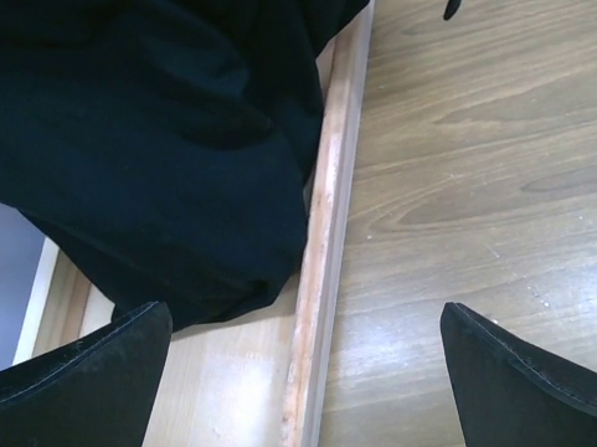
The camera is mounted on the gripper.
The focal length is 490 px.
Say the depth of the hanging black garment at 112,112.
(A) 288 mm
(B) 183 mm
A
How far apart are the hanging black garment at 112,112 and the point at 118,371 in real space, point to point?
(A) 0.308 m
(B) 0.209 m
B
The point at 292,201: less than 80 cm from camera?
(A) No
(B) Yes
B
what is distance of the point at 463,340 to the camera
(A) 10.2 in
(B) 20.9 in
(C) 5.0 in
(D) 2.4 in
C
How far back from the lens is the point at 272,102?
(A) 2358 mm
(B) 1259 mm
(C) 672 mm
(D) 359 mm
D
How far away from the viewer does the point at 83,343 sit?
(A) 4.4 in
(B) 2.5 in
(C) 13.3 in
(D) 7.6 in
A
